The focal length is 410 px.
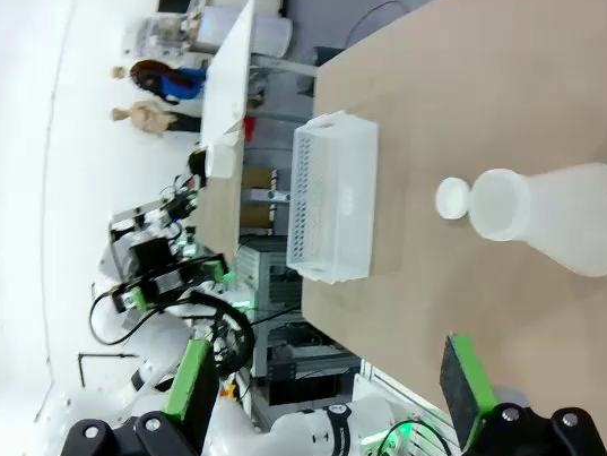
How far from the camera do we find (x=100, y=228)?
14.429 ft

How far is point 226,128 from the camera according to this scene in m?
1.813

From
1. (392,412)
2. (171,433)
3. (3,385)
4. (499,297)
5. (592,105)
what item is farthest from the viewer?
(3,385)

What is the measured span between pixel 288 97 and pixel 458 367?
12.003 ft

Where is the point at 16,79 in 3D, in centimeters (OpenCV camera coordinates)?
(-352.7, -181.6, 389.1)

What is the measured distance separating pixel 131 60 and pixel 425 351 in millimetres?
5135

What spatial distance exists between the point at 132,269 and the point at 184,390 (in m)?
0.436

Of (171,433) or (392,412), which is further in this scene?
(392,412)

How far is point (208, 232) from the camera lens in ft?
6.814

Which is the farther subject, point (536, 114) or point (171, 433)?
point (536, 114)

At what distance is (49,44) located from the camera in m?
4.058

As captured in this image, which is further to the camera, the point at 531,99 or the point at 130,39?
the point at 130,39

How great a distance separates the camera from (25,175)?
13.111 ft

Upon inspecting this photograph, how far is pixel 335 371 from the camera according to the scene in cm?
225.6

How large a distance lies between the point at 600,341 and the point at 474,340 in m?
0.176

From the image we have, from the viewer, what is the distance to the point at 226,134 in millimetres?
1767

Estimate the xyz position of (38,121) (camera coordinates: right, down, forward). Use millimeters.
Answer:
(-3165, -1273, 4054)

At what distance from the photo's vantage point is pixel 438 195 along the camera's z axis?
0.523 metres

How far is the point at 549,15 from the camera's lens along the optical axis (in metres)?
0.354

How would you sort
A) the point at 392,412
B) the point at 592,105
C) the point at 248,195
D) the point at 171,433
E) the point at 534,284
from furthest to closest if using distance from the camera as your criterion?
1. the point at 248,195
2. the point at 392,412
3. the point at 534,284
4. the point at 592,105
5. the point at 171,433

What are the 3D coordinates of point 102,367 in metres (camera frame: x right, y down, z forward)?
(-2.241, 1.530, 3.976)

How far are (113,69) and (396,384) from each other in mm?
4964

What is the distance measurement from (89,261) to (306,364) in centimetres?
344.4
